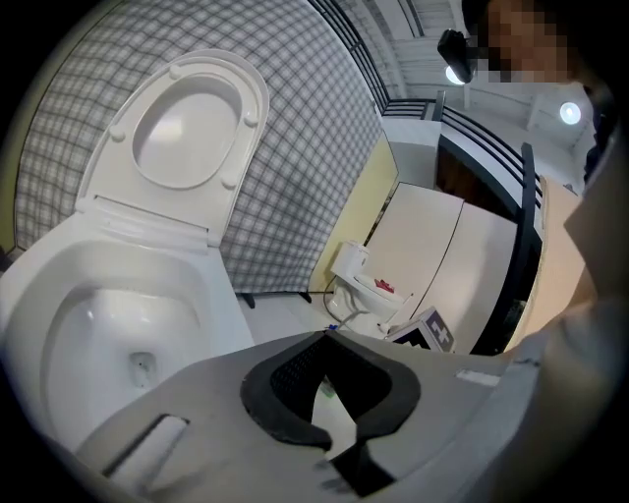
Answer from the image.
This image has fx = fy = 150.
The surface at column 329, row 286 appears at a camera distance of 1566 millimetres.
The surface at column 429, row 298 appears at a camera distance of 1268 millimetres.
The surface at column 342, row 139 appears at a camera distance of 852 millimetres.
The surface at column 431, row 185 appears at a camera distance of 2131 millimetres.
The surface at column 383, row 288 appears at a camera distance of 1038 millimetres.
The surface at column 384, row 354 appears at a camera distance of 67 millimetres.
